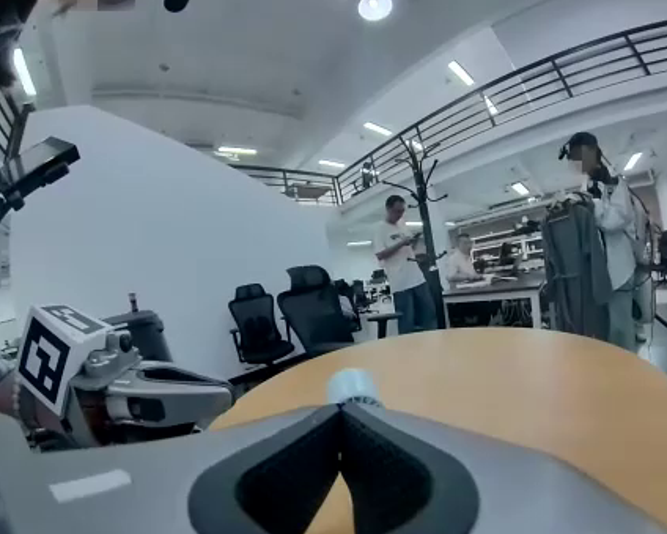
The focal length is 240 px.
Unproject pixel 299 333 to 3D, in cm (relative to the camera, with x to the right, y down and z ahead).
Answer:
(-18.6, 35.6, 124.7)

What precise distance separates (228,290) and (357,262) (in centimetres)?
405.1

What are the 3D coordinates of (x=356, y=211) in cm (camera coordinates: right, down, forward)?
(44.7, -110.2, 468.1)

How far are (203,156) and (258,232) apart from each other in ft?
3.57

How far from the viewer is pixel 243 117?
4.71 metres

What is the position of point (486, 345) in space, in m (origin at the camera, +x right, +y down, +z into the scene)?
(0.450, 0.225, 0.593)

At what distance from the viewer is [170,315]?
198.5 centimetres

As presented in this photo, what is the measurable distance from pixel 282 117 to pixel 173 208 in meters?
3.95

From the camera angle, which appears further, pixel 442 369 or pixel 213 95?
pixel 213 95

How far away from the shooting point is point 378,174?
4607mm

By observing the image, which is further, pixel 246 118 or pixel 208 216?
pixel 246 118

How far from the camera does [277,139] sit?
221.80 inches

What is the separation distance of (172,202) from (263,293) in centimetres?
135.0

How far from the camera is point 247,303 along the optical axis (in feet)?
7.83

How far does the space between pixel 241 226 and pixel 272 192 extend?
2.143ft

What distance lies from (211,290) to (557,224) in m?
2.86

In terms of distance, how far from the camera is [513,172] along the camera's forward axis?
3193 mm

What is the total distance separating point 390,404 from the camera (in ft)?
1.42

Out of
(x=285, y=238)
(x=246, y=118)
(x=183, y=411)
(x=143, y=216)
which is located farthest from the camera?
(x=246, y=118)

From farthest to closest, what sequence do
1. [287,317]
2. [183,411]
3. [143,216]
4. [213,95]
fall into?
1. [213,95]
2. [143,216]
3. [287,317]
4. [183,411]

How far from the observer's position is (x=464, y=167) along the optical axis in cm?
302.3

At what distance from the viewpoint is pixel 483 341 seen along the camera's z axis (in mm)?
637

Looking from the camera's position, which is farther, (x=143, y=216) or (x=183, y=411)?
(x=143, y=216)
